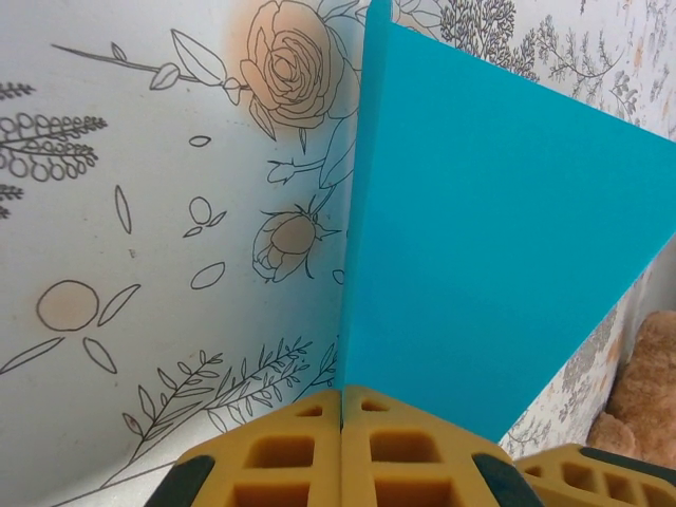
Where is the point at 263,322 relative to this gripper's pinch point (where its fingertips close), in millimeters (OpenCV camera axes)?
(-19, -18, 8)

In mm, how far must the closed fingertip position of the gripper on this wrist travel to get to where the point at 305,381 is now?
25

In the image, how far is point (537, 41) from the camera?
0.169 m

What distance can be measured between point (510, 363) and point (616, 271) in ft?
0.120

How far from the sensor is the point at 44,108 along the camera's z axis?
0.204 feet

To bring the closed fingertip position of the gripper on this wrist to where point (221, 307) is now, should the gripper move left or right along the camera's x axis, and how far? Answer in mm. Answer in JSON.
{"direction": "left", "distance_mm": 27}

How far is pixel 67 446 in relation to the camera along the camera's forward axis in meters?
0.075

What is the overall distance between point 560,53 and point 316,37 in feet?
0.490

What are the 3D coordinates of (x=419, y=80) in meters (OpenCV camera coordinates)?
(0.020, -0.041, 0.098)

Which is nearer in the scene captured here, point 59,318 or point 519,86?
point 59,318

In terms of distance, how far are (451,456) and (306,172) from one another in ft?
0.221

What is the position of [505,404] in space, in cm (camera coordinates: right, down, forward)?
(5.0, 4.4, 12.0)

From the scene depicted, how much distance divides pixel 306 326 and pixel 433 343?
0.035 meters

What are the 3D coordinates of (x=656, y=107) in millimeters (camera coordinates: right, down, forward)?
(272, -123, 347)

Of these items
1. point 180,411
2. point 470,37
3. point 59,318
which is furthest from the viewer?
point 470,37

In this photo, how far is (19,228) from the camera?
6.3 centimetres

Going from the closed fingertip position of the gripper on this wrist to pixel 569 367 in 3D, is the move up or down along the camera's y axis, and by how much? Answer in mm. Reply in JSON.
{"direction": "down", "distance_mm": 58}

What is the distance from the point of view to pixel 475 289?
0.358 feet

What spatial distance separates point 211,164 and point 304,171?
0.080 feet

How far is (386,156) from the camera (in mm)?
101

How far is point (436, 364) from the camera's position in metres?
0.116

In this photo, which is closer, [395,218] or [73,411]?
[73,411]

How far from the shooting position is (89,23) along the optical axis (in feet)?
0.209

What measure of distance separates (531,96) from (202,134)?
0.075m

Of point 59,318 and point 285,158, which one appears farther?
point 285,158

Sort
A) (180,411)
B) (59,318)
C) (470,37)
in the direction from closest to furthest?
(59,318) < (180,411) < (470,37)

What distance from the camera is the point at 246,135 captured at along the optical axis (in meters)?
0.087
